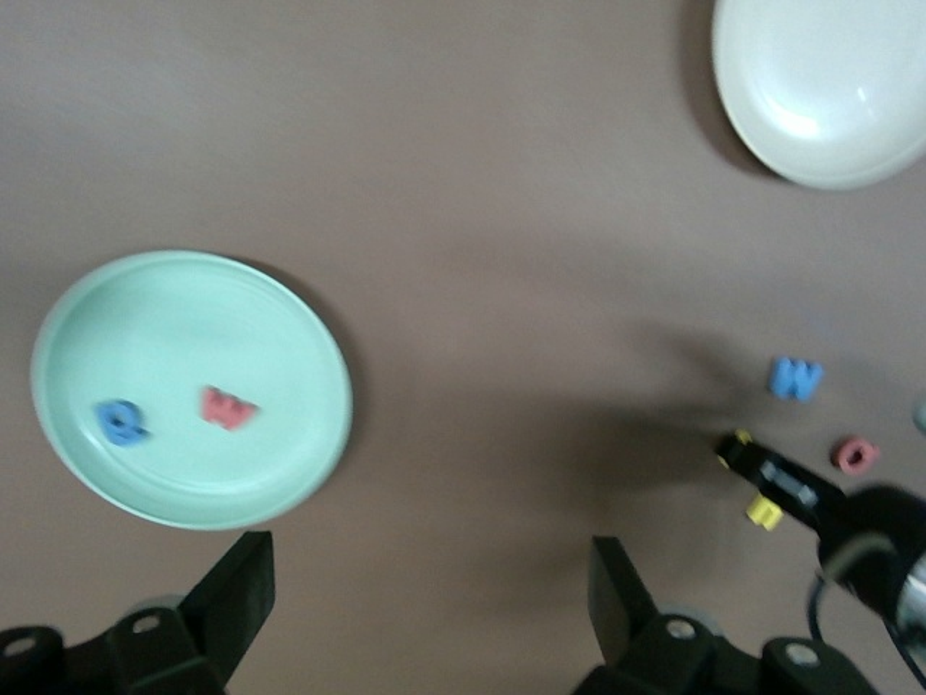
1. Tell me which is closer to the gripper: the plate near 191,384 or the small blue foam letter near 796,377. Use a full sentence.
Measured against the plate near 191,384 and the small blue foam letter near 796,377, the gripper tips sit closer to the plate.
